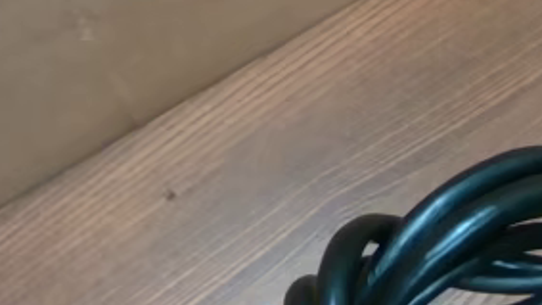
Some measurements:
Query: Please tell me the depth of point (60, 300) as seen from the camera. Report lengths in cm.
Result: around 47.4 centimetres
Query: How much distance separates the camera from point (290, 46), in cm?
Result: around 56.4 centimetres
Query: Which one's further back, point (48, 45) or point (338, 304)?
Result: point (48, 45)
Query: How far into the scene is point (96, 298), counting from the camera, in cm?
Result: around 47.0 centimetres
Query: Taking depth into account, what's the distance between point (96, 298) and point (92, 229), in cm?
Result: around 5.6 centimetres
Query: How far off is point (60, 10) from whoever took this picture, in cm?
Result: around 42.6 centimetres
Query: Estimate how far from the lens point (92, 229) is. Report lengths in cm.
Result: around 49.9 centimetres
